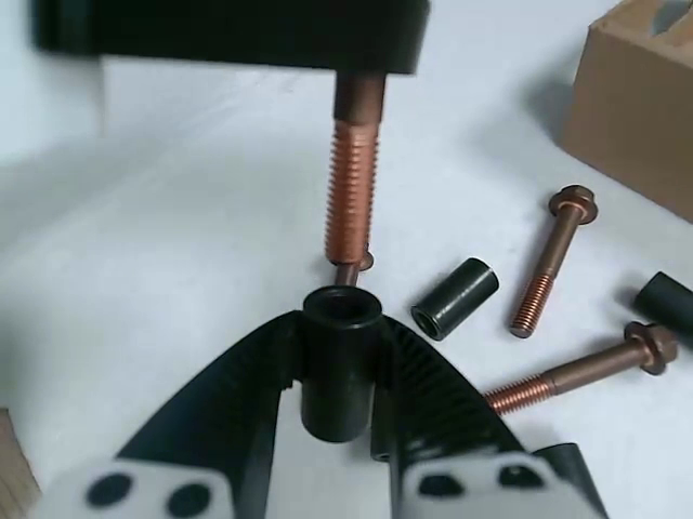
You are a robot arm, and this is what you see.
Please report the distance between the lens and the black sleeve located at (341,362). In millimetres, please. Use a full sentence.
=> The black sleeve located at (341,362) appears at a camera distance of 113 millimeters.
Work out how far the spot at (413,171) is from the black sleeve located at (341,362). In millimetres, please. Use a full sentence.
=> The spot at (413,171) and the black sleeve located at (341,362) sit about 156 millimeters from each other.
Which of the spot at (347,110) and the spot at (461,182) is the camera farther from? Use a full sentence.
=> Comparing the spot at (347,110) with the spot at (461,182), the object at greater depth is the spot at (461,182).
Out of the spot at (613,112) and the spot at (413,171), which is closer in? Use a full sentence.
=> Checking the spot at (613,112) against the spot at (413,171), the one with less depth is the spot at (613,112).
What distance separates the spot at (466,146) from the camera? In millimetres, please. Tell me briefly.
=> The depth of the spot at (466,146) is 256 millimeters.
Quick sanity check: the spot at (40,292) more than 500 millimeters out from the camera?
=> No.
Please determine how far apart the spot at (461,182) and the spot at (613,112) are. In millimetres, please. Use a full sentence.
=> The actual distance between the spot at (461,182) and the spot at (613,112) is close to 71 millimeters.
So how far away from us is the spot at (400,293) in this picture? In millimetres, please. Tell me briefly.
=> The depth of the spot at (400,293) is 210 millimeters.
